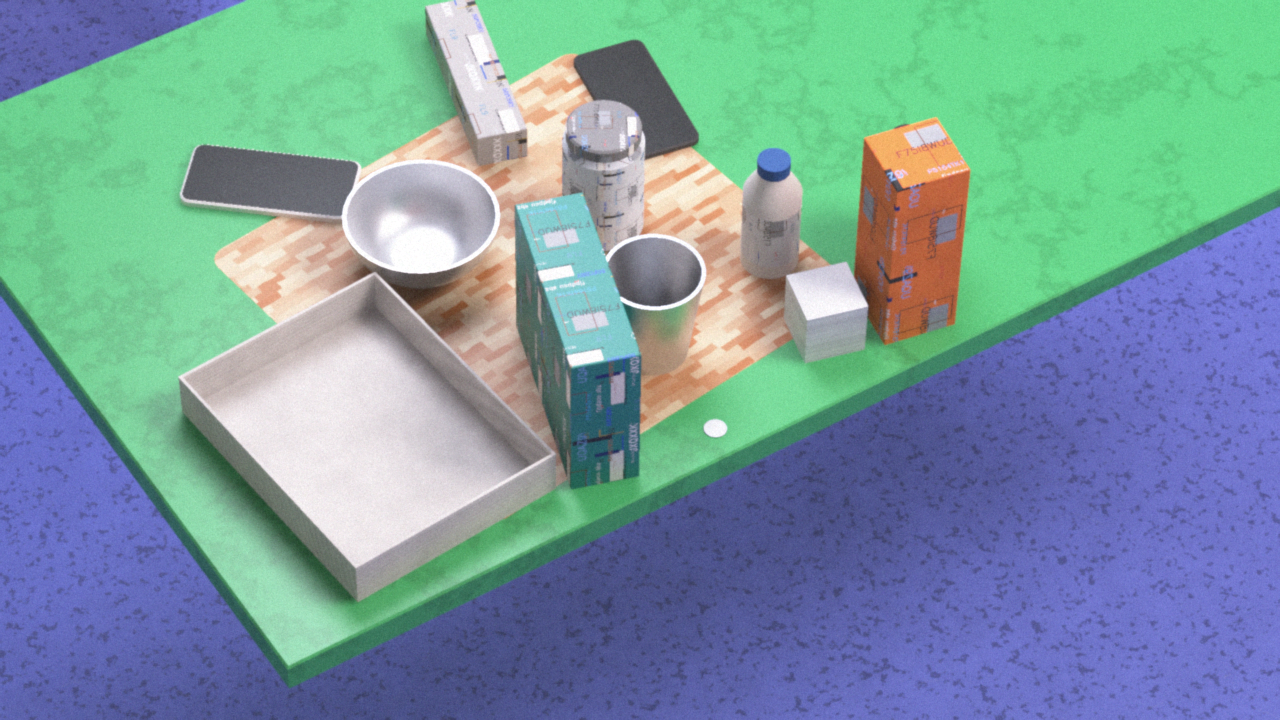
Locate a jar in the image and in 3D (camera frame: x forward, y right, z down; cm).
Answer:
(606, 167), at (365.1, -3.0, -17.1)

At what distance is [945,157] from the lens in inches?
139.49

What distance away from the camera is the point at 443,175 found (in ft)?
12.259

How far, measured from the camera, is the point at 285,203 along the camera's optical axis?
3759 millimetres

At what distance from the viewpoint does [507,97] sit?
381.5 cm

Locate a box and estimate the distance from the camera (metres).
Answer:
(911, 229), 3.560 metres

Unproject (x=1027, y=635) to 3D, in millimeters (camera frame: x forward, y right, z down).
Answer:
(4352, 409, 291)

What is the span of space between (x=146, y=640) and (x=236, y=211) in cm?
73.2

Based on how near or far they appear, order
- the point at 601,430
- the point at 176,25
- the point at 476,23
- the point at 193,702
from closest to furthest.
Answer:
the point at 601,430 → the point at 476,23 → the point at 193,702 → the point at 176,25

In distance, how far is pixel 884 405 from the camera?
4.567 metres

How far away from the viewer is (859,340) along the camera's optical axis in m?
3.647

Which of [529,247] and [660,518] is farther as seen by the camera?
[660,518]

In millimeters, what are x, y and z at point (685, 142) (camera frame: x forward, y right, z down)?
(3819, 42, -202)

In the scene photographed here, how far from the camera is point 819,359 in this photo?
3.649 m

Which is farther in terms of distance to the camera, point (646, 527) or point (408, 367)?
point (646, 527)

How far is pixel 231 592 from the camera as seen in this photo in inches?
136.48

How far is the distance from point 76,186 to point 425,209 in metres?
0.325

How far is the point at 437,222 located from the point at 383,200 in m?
0.053

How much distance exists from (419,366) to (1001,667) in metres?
0.951
